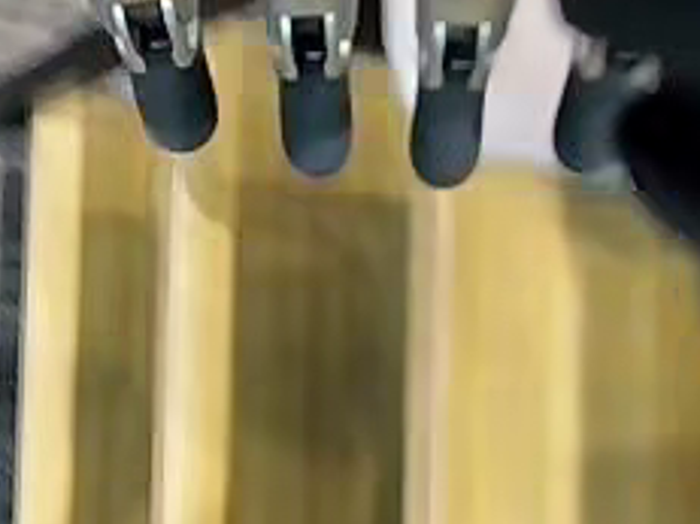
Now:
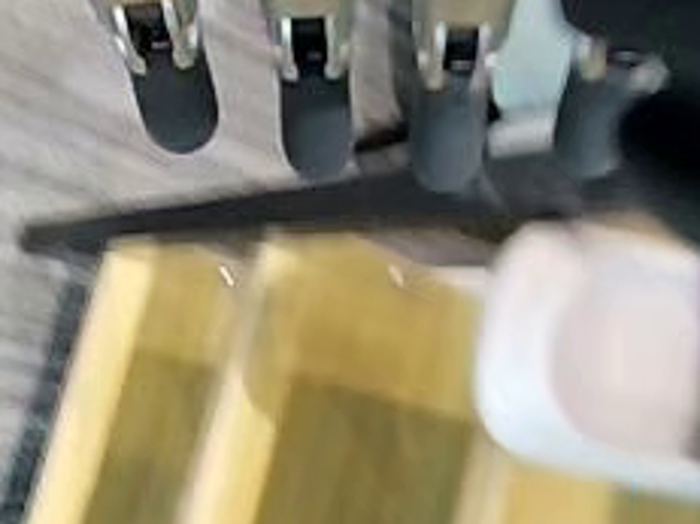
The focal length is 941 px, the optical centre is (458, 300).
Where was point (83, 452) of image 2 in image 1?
[58, 328]
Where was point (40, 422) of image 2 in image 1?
[11, 309]
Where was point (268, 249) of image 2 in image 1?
hidden
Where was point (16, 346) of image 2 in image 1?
out of view
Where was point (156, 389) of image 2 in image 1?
[113, 252]
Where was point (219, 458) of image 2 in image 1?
[180, 271]
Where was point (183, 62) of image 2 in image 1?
on the gripper
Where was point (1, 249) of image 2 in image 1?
out of view
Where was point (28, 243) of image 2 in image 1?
out of view
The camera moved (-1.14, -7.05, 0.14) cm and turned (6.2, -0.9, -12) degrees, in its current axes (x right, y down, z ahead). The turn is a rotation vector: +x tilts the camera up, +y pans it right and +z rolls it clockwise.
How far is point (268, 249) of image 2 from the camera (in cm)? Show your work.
Same point in image 1: hidden, so can't triangulate
Depth by eye ≈ 47.6 cm
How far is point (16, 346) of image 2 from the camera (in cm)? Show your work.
Same point in image 1: out of view, so can't triangulate
Depth by eye ≈ 66.4 cm
